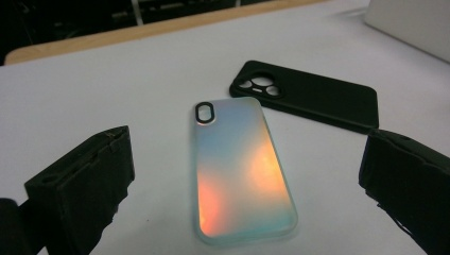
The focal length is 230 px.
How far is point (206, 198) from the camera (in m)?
0.186
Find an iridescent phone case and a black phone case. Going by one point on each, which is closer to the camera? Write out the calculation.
Iridescent phone case: at (239, 170), depth ≈ 20.5 cm
Black phone case: at (313, 96), depth ≈ 26.3 cm
Depths: 20.5 < 26.3
Closer: iridescent phone case
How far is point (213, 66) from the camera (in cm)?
32.0
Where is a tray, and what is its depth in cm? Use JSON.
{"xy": [414, 26], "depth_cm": 35.0}
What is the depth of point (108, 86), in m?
0.285
